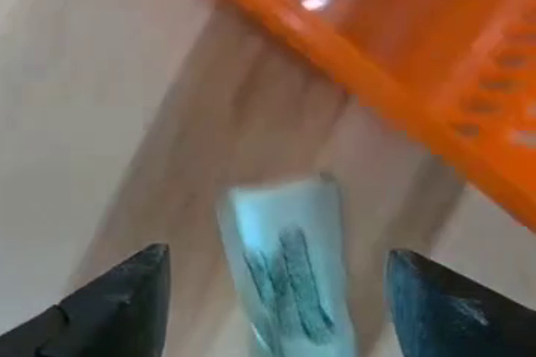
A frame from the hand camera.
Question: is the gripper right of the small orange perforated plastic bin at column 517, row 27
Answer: no

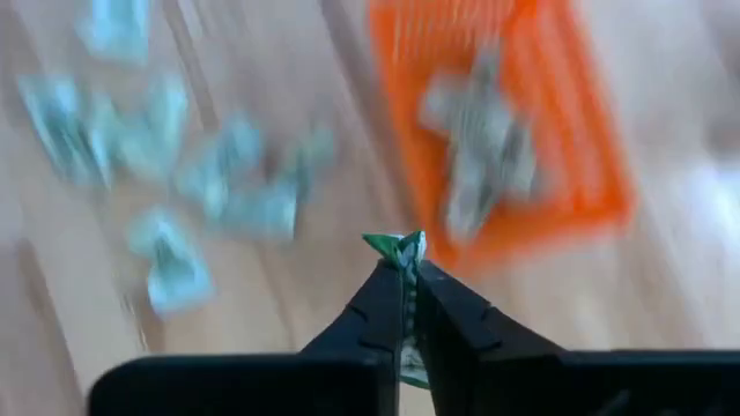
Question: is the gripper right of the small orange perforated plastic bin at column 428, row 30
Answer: no

